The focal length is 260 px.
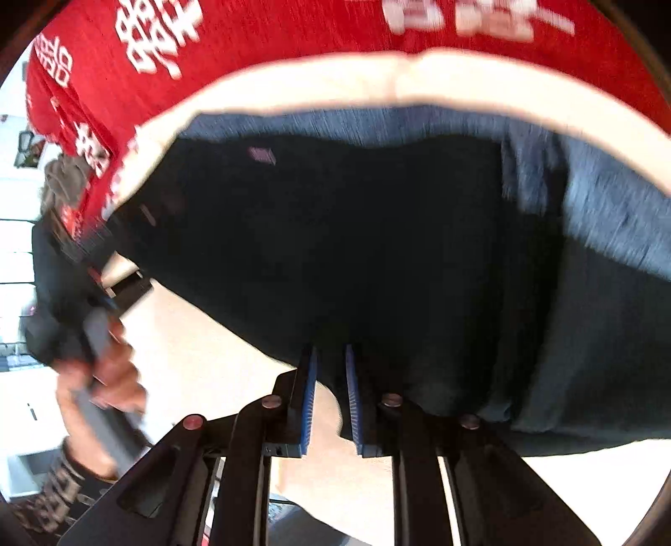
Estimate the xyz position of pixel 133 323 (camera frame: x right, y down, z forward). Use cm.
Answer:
(-30.7, 6.0, 31.5)

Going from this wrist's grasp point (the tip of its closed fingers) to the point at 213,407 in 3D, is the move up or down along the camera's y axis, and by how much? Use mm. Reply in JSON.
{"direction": "down", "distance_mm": 95}

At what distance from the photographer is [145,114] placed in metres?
0.329

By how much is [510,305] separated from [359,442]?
0.321ft

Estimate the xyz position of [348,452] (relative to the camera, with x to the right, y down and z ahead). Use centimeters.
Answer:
(1.3, 12.5, 16.3)

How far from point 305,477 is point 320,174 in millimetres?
243

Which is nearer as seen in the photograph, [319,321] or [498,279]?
[498,279]

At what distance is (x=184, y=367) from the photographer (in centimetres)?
25.6

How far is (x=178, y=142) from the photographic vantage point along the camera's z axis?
8.41 inches

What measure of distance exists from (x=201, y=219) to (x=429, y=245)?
0.586 ft

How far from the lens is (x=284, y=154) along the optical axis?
17.1 centimetres

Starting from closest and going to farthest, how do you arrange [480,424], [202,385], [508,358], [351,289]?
[480,424], [508,358], [351,289], [202,385]

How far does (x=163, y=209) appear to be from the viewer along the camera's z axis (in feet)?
0.711

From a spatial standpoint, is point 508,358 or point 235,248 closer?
point 508,358

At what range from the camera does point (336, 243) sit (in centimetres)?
15.5

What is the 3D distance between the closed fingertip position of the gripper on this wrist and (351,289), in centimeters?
4.2

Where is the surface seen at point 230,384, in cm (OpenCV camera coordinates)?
(-9.6, 9.5, 22.1)

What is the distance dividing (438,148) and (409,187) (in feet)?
0.104

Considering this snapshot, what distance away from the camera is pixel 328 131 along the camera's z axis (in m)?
0.161

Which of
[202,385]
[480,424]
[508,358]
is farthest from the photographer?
[202,385]

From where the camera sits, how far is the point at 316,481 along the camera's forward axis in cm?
17.5

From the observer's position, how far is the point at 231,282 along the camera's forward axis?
18.2cm

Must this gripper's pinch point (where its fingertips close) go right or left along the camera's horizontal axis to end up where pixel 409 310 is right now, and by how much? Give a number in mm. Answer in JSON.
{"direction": "right", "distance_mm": 42}

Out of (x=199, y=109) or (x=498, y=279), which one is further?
(x=199, y=109)

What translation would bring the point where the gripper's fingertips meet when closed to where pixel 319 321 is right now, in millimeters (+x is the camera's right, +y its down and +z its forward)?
(-8, -15, 28)

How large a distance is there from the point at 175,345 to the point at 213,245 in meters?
0.157
